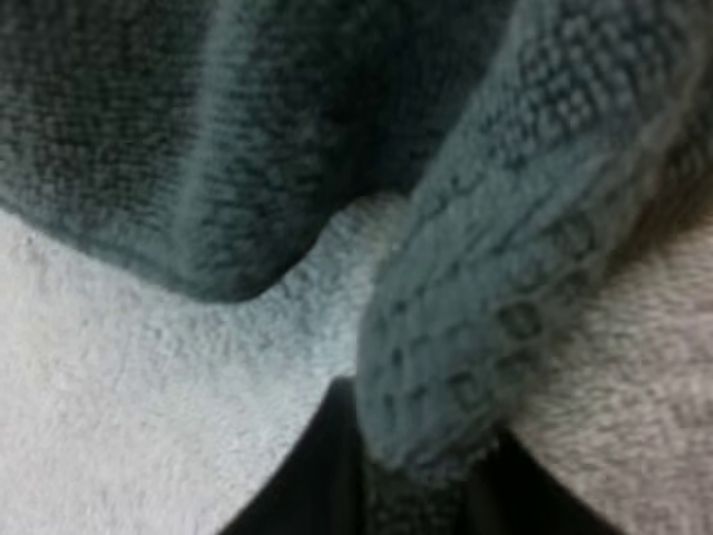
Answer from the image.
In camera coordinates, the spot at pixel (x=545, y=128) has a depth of 8.5cm.
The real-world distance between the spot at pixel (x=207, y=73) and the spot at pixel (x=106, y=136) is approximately 2.6cm.
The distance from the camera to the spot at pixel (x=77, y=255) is 17.2cm.
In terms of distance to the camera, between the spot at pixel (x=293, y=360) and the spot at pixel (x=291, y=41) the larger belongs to the spot at pixel (x=293, y=360).
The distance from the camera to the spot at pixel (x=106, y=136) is 13.3cm.
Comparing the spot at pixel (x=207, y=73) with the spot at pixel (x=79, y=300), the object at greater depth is the spot at pixel (x=79, y=300).
